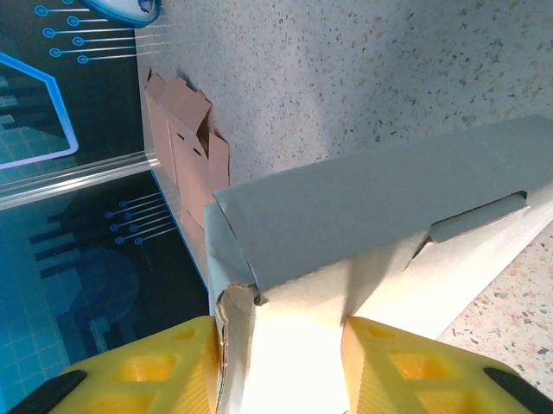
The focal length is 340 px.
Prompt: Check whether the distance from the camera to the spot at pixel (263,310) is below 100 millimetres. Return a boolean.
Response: True

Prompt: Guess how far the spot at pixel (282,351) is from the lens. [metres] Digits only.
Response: 0.085

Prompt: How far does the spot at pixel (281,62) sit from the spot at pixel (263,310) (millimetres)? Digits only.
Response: 224

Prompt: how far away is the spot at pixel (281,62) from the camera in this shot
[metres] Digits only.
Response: 0.250

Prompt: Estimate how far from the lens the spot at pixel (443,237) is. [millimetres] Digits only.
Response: 79

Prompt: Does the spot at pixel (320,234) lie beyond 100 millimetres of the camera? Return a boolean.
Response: False

